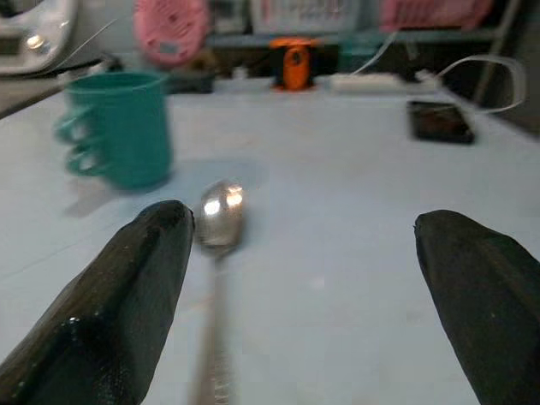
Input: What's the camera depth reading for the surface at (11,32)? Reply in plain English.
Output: Its depth is about 78.4 cm.
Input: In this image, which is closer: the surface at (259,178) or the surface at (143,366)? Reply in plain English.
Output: Looks like the surface at (143,366).
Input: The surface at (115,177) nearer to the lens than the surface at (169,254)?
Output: no
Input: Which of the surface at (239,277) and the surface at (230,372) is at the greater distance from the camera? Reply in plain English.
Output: Farther: the surface at (239,277)
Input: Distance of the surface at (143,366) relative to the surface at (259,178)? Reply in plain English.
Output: Somewhere around 27.7 cm.
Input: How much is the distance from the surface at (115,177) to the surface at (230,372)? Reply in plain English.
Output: I'd say 20.5 cm.
